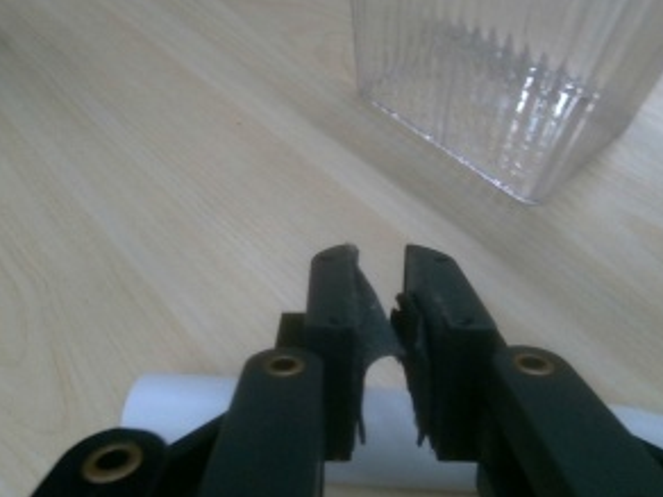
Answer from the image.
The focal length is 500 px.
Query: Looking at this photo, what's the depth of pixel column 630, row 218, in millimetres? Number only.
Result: 185
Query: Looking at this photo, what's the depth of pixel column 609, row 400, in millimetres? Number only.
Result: 149
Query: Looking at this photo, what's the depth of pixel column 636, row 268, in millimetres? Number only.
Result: 173
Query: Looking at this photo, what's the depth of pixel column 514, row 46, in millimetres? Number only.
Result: 148
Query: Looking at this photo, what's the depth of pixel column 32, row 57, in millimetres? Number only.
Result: 257
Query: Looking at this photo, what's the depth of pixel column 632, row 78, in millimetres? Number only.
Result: 155
